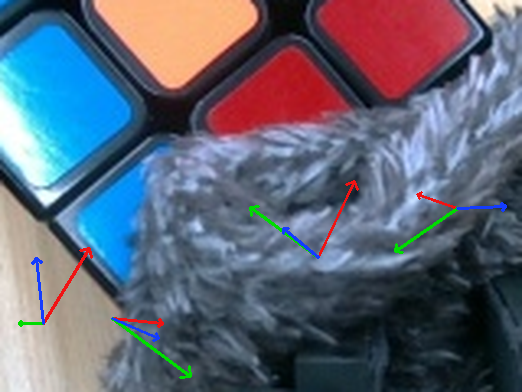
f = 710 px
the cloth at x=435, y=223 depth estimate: 75 millimetres.
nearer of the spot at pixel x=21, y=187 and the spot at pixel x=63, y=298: The spot at pixel x=21, y=187.
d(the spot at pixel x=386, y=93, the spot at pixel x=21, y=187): 54 millimetres.
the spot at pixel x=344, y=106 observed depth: 89 millimetres.
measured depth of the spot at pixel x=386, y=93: 89 millimetres.
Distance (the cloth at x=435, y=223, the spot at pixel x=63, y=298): 142 millimetres.
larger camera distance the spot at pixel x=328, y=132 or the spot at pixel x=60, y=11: The spot at pixel x=60, y=11.
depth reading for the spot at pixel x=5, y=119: 107 millimetres.
